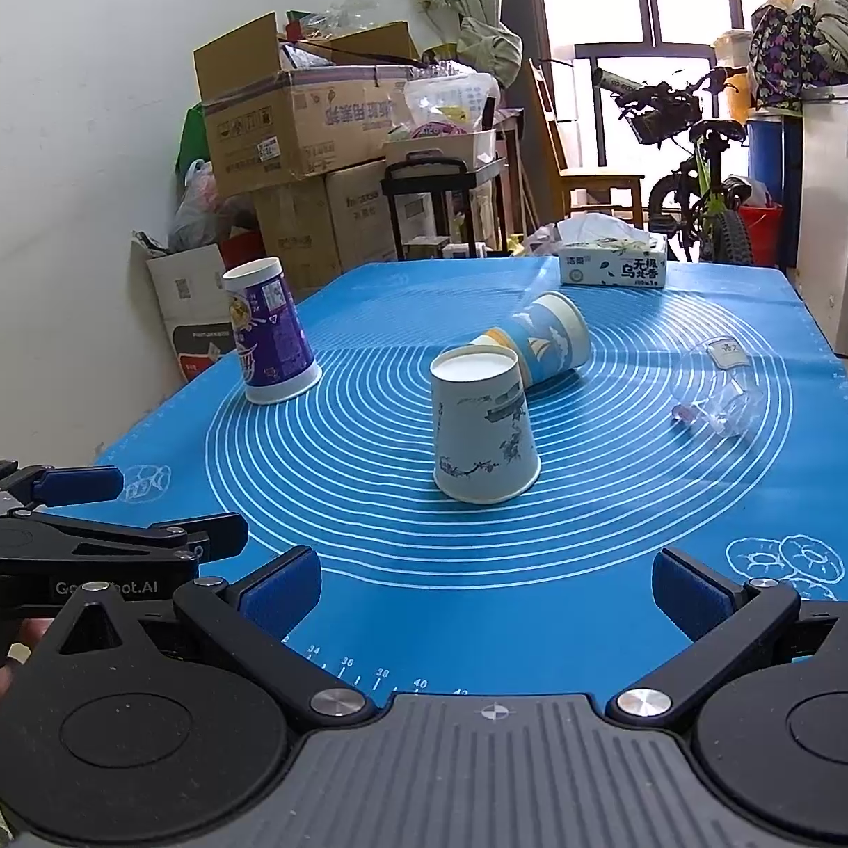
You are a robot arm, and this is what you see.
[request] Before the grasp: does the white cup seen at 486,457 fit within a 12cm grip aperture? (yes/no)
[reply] Yes.
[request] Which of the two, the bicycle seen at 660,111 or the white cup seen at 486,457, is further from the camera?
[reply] The bicycle.
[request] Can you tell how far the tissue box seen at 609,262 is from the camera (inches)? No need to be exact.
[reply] 24in.
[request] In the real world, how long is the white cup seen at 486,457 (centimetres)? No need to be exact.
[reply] 10cm.
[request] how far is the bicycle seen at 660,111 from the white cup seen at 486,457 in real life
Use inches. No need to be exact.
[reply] 61in.
